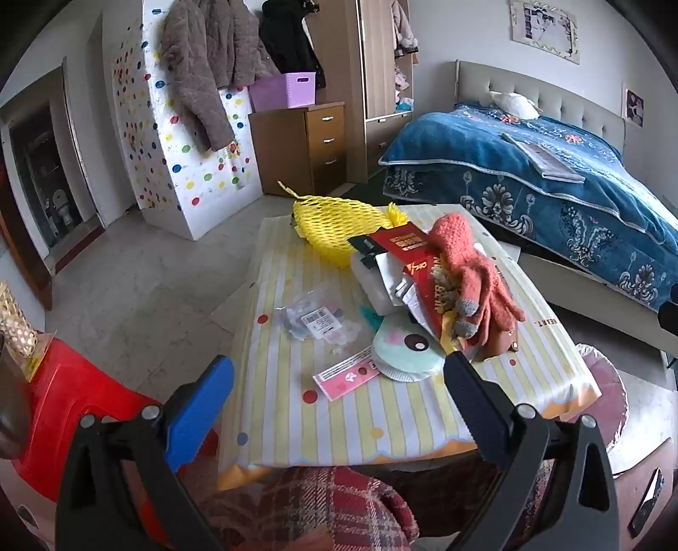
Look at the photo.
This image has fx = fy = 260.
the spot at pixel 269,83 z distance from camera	110.2 cm.
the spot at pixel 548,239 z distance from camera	53.1 cm.
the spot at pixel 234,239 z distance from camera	127.6 cm.
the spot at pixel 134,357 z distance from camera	75.5 cm.
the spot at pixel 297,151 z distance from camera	132.2 cm.
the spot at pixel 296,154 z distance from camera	134.1 cm.
